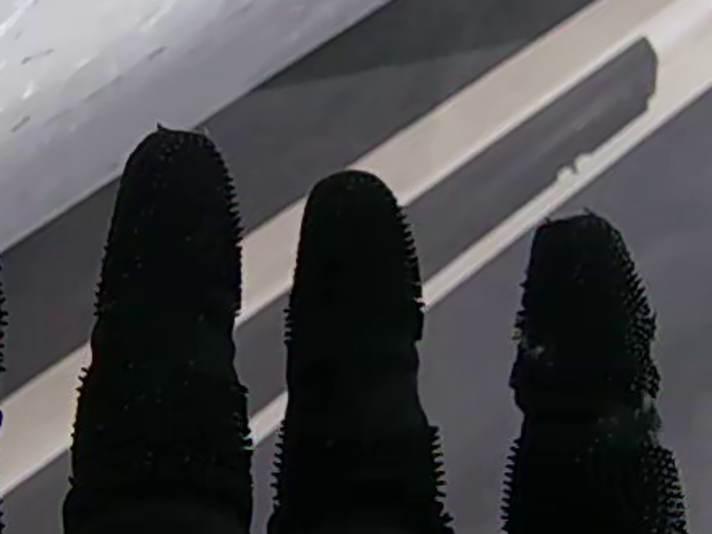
Question: Please determine how far apart the point at <479, 107> and the point at <434, 115> are. Measure in inches.
Answer: 1.3 inches

Question: Which sits in front relative to the camera, the point at <675, 217> or the point at <41, 457>?
Answer: the point at <41, 457>

Question: Estimate the distance between the camera and the point at <479, 107>. Measure in inches.
Answer: 23.3 inches

Question: The point at <563, 180> closer than 47 inches to the lens? Reply YES or NO.
Answer: YES

Question: What is the distance between the point at <216, 52> and the point at <91, 149>, measured point to point? Measure in inches.
Answer: 3.0 inches

Question: Determine the distance from the point at <563, 180> to the point at <41, 457>. Measure in inches.
Answer: 14.7 inches

Question: Let me know the depth of the point at <216, 52>. Measure in inches.
Answer: 16.6 inches

